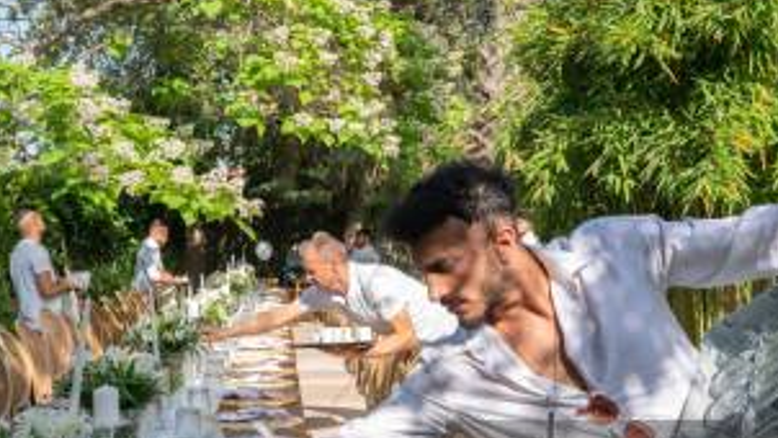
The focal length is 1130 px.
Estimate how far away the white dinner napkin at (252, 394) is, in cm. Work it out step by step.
Opposite edges: (220, 396), (276, 396)
Real size ≈ 27.8 cm
Size in the image = 276 - 220 = 56 px
Distance = focal length · real size / size in the image = 1130 · 27.8 / 56 = 561.0 cm
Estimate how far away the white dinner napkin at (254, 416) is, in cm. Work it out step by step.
Opposite edges: (216, 415), (291, 415)
Real size ≈ 33.0 cm
Size in the image = 291 - 216 = 75 px
Distance = focal length · real size / size in the image = 1130 · 33.0 / 75 = 497.2 cm
